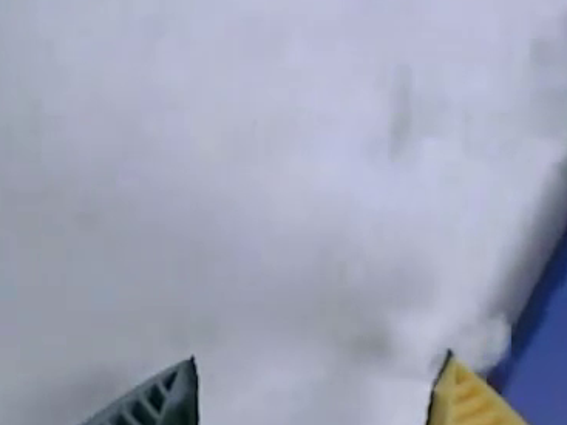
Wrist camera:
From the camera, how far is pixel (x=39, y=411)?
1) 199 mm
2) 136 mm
2) 136 mm
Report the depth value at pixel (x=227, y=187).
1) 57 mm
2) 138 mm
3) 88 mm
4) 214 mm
2) 138 mm
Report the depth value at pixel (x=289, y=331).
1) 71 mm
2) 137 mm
2) 137 mm
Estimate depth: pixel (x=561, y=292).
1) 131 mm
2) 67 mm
1) 131 mm
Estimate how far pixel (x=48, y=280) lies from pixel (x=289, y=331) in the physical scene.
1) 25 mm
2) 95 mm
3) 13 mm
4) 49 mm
4) 49 mm
